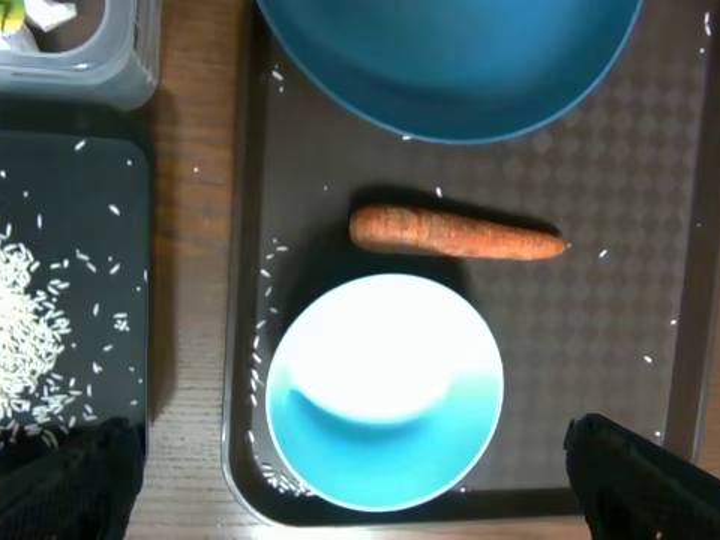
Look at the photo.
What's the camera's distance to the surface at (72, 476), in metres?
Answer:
0.072 metres
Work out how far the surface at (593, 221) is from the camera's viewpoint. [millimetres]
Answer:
303 millimetres
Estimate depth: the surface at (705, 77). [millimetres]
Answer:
309 millimetres
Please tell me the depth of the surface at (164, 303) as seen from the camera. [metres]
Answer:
0.262 metres
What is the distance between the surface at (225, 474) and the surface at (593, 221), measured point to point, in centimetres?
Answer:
26.4 centimetres
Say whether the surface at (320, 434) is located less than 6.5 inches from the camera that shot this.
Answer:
no
